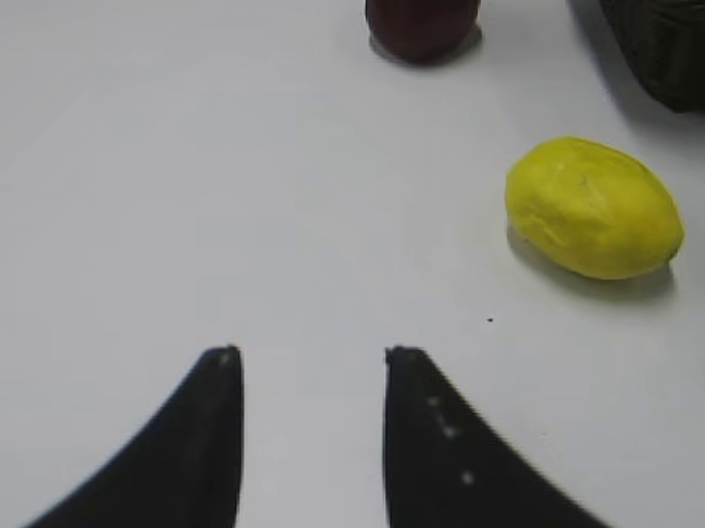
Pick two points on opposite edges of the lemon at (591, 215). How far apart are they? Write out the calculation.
Real span ~ 5.9 cm
Edge pixels: (565, 269), (623, 152)
Apparent span = sqrt((623 - 565)**2 + (269 - 152)**2) = 131 px
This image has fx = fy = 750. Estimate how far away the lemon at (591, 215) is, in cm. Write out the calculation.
Distance = focal length * real span / apparent span = 750 * 5.9 / 131 = 33.8 cm
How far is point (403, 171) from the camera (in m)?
0.417
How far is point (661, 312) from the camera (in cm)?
35.3
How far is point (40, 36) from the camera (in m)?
0.523
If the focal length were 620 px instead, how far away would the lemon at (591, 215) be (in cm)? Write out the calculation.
Distance = focal length * real span / apparent span = 620 * 5.9 / 131 = 27.9 cm
